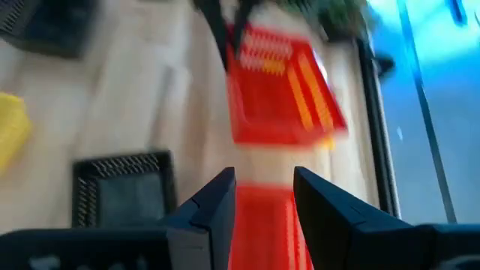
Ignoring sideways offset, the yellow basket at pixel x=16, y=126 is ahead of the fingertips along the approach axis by 18.6 cm.
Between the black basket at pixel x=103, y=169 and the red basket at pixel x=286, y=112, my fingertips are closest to the red basket.
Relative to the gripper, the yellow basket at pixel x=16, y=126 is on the left.
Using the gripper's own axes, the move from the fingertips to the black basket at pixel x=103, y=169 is 18.8 cm left, 9.2 cm down and 17.7 cm forward.
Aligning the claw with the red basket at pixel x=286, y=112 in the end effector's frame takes 4.5 cm right and 2.9 cm down.
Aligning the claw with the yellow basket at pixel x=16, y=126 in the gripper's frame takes 29.2 cm left and 3.8 cm down.
